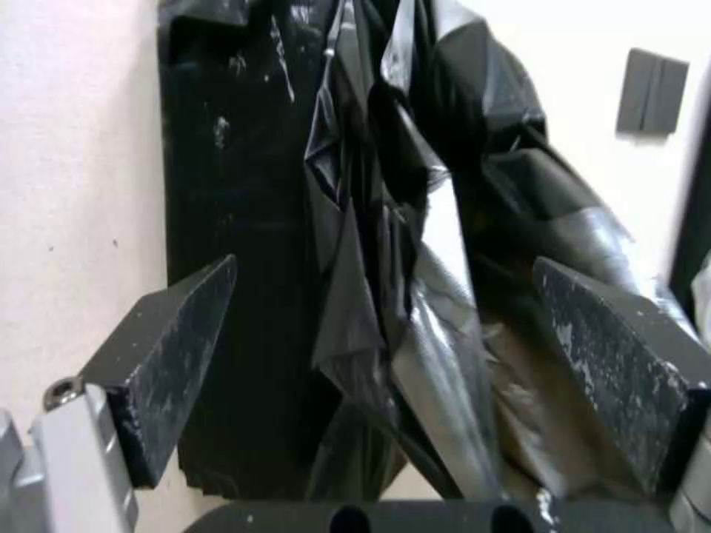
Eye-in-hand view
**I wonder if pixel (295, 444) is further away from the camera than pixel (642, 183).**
no

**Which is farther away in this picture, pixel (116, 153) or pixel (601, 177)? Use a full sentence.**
Between pixel (601, 177) and pixel (116, 153), the one that lies farther from the camera is pixel (601, 177).

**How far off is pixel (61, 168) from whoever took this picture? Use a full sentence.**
The z-distance from the camera to pixel (61, 168) is 23.3 centimetres.

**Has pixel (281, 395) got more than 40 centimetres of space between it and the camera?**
no

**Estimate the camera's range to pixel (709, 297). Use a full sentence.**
Pixel (709, 297) has a depth from the camera of 70.4 centimetres.

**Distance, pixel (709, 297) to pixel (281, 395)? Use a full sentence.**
Going straight from pixel (709, 297) to pixel (281, 395) covers 86.3 centimetres.

